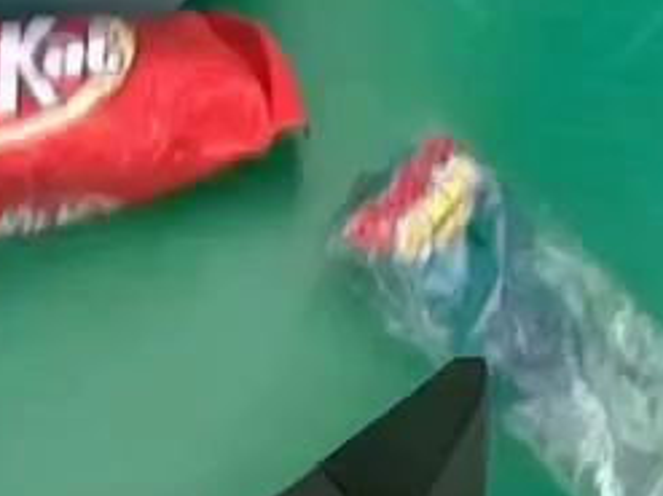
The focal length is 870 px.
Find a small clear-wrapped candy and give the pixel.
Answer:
[524, 328]

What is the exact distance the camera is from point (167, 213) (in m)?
0.144

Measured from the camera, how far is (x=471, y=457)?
0.286 ft

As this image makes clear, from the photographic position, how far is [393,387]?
0.135 m

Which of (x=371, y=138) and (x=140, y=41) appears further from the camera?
(x=371, y=138)

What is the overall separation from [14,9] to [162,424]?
2.43 inches

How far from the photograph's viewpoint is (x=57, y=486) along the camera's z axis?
128 millimetres

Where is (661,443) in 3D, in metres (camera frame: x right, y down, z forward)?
(0.052, 0.031, 0.132)

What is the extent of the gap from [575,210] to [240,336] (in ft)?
0.199

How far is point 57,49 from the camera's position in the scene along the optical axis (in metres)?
0.125

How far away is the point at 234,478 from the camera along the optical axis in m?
0.129

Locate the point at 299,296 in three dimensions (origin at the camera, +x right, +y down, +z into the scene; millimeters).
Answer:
(-4, 8, 140)

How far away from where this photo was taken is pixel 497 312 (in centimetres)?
13.2

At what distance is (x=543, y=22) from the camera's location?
16.4 centimetres

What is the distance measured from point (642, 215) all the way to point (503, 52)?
0.133ft

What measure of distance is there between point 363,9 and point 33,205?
0.219ft

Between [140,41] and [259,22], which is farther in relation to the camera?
[259,22]
